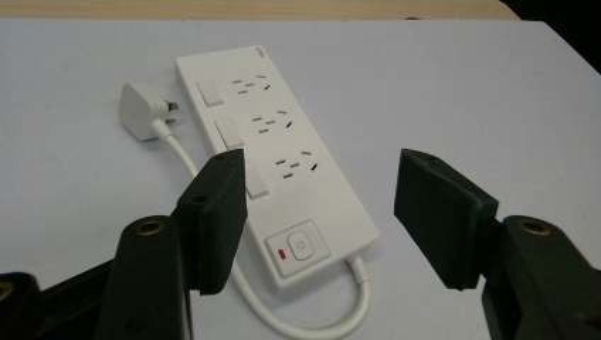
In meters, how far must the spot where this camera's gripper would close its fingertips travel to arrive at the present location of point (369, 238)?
0.123

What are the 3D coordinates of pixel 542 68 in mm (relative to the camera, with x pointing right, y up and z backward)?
(353, 149, -446)

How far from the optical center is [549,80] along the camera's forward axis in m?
0.434

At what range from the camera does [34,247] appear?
0.631 ft

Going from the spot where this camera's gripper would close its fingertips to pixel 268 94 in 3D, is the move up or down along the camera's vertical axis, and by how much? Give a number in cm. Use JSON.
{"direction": "up", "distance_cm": 6.8}

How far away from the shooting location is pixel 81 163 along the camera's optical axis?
0.226 metres

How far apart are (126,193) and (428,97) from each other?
0.320 m

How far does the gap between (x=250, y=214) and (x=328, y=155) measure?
8.1 cm

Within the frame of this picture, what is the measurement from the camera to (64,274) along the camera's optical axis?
188mm

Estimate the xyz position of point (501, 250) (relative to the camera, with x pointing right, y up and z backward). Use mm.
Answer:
(47, -19, -72)

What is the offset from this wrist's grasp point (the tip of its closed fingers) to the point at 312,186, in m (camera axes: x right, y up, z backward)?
(-0.001, -0.010, -0.119)

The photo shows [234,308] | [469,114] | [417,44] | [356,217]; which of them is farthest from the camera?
[417,44]

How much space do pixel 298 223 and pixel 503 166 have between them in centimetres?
24.6

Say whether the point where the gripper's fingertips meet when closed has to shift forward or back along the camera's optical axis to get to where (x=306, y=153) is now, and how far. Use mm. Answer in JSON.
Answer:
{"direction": "forward", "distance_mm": 134}

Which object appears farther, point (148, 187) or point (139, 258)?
point (148, 187)

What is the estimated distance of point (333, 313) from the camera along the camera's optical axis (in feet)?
0.693

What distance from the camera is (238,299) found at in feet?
0.665

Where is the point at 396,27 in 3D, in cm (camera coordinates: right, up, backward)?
(12.9, 19.3, -41.4)

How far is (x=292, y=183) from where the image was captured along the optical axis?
0.749 ft

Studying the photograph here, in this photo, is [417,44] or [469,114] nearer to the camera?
[469,114]

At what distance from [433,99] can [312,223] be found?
23.1 centimetres

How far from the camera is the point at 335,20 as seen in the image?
1.291 feet

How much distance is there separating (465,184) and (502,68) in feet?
1.433

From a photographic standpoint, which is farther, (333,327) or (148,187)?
(148,187)

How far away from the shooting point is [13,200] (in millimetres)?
203

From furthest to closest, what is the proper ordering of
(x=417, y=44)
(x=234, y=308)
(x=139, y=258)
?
(x=417, y=44) → (x=234, y=308) → (x=139, y=258)

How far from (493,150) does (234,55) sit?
0.944ft
